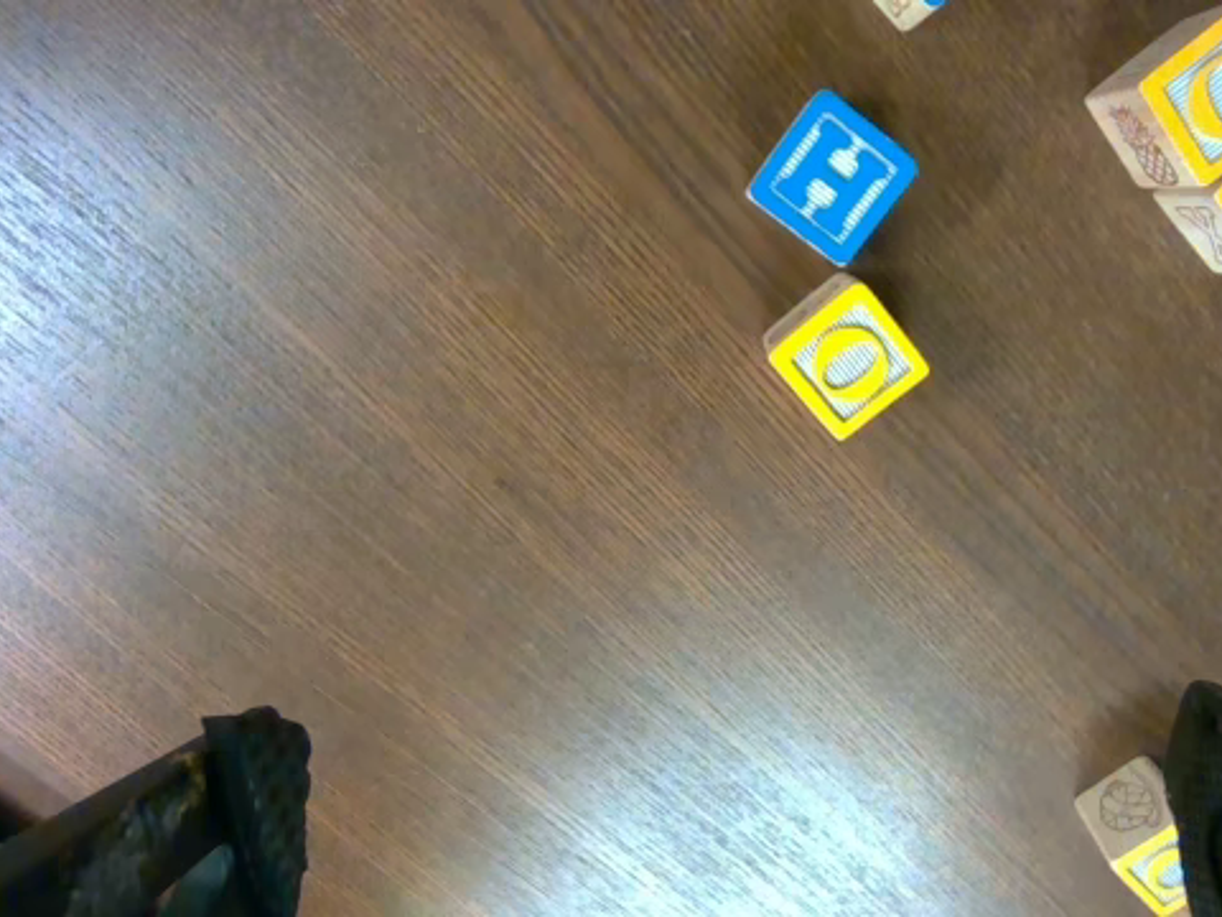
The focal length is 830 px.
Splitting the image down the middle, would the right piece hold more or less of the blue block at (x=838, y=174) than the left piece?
More
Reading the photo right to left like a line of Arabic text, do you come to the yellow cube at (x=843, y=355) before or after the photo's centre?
Before
